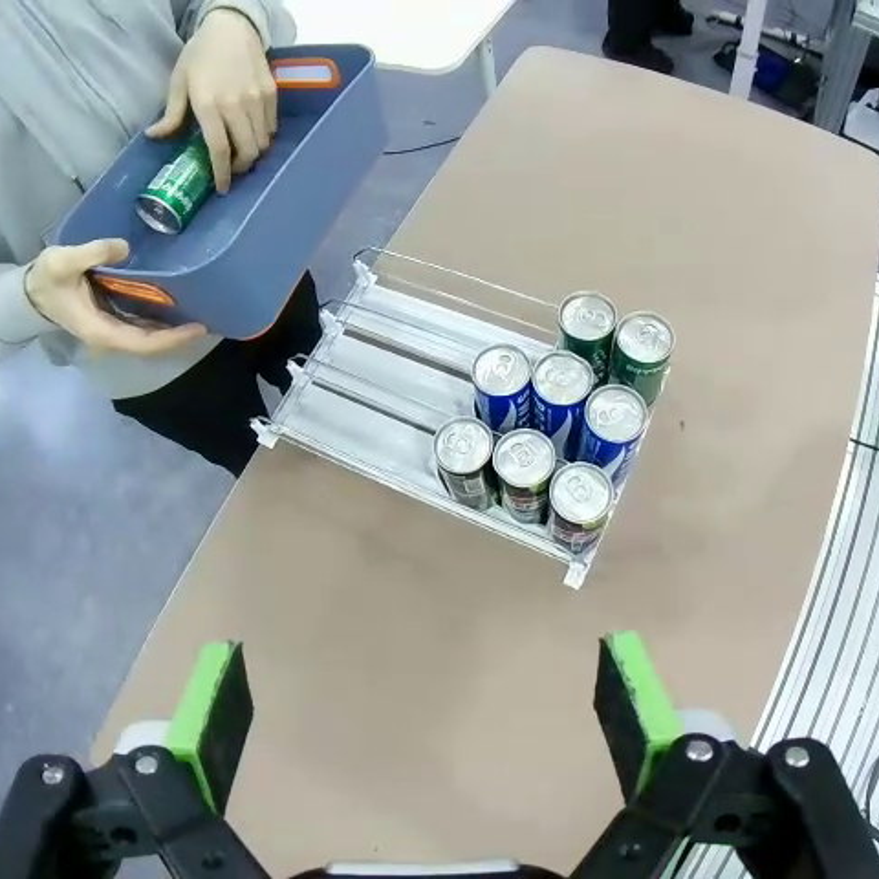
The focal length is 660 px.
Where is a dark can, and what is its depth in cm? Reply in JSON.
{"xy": [524, 453], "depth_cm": 53.7}
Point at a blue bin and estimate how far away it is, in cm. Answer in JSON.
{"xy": [227, 273], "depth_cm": 44.1}
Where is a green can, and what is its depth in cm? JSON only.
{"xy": [178, 191], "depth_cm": 51.9}
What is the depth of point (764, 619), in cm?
56.7
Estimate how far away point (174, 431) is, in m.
0.869
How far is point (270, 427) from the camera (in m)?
0.707
